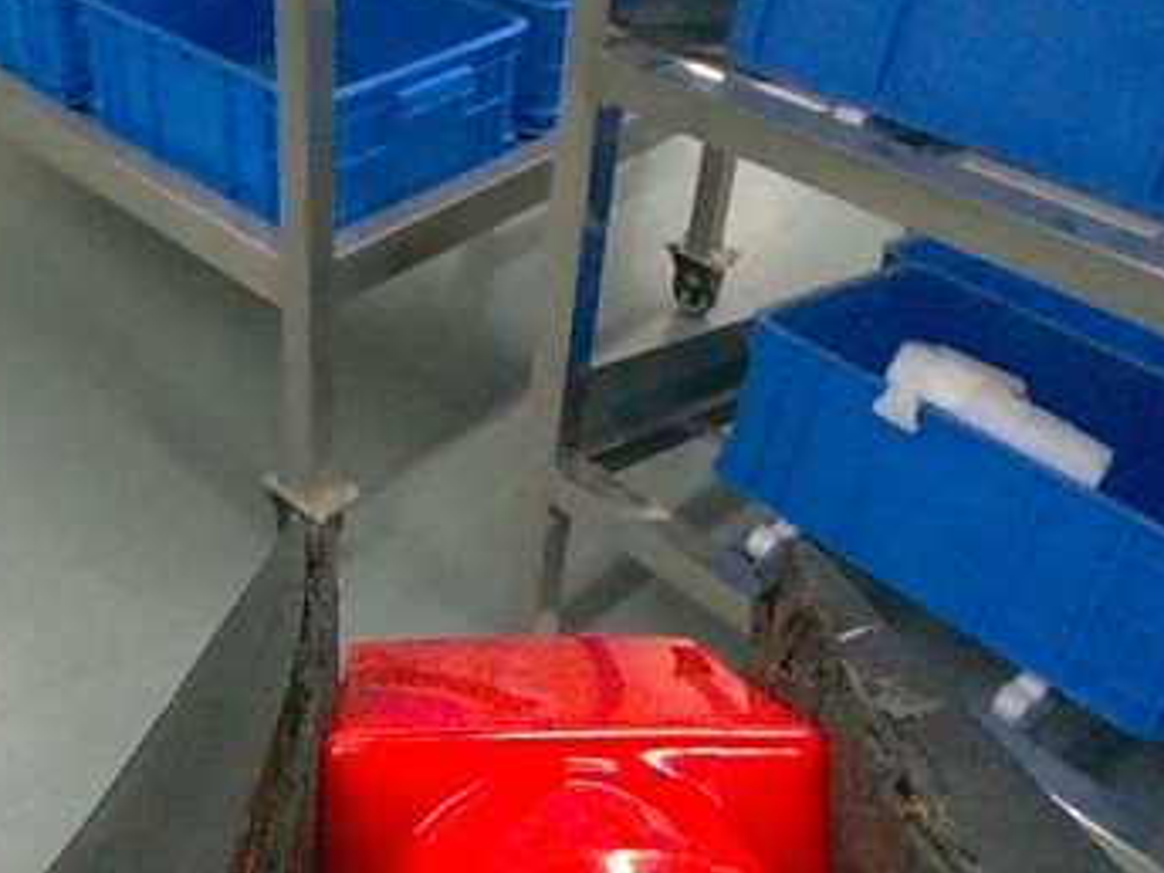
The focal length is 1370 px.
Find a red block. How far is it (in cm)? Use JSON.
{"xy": [576, 830], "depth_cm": 7.6}
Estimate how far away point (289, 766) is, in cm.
8.0
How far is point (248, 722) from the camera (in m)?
0.07
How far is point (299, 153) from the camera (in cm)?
126.1
